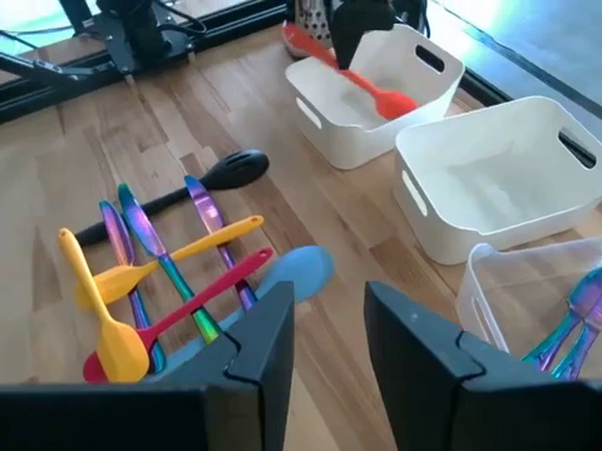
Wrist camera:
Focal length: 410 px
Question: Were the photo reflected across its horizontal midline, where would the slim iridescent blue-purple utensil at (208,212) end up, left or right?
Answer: Left

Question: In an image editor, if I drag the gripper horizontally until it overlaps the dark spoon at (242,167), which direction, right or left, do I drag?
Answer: Left

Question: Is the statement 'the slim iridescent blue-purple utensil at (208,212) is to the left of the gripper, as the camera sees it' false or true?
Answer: True

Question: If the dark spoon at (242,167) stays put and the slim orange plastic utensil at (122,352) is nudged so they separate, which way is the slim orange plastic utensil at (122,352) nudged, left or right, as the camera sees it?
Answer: Left

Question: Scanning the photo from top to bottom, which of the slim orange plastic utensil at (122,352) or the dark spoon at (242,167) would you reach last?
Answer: The slim orange plastic utensil

